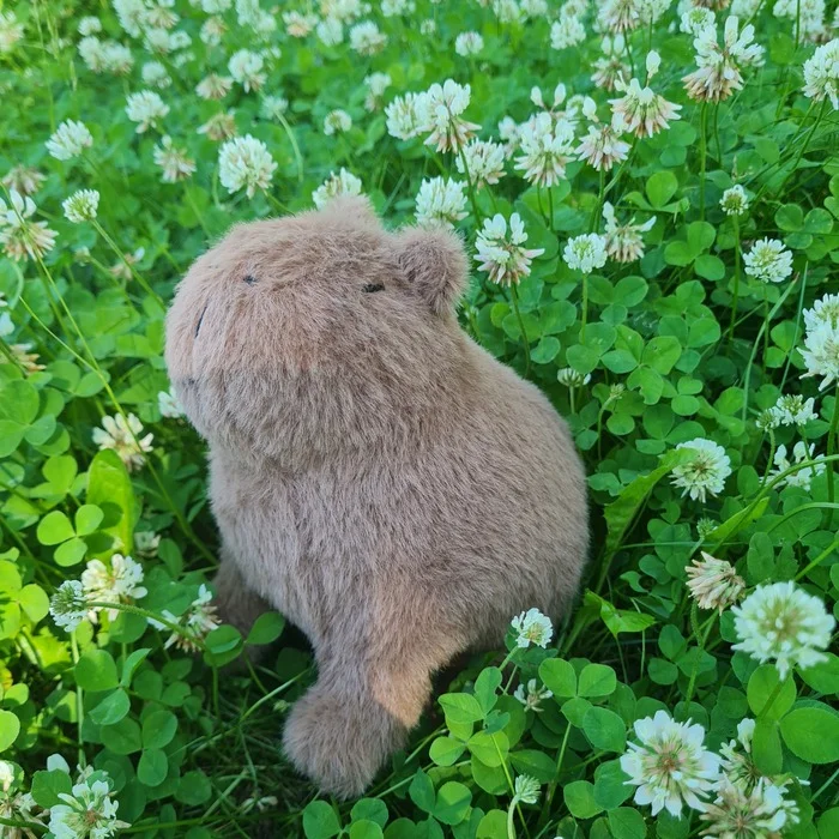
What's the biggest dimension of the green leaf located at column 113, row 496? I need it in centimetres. 3 centimeters
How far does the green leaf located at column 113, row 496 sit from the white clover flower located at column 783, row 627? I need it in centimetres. 22 centimeters
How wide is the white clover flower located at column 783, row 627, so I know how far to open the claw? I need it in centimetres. 2 centimeters
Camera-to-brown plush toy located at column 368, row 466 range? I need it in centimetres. 30 centimeters
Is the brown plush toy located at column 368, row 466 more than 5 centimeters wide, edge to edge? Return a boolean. true
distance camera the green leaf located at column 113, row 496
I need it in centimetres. 36 centimeters
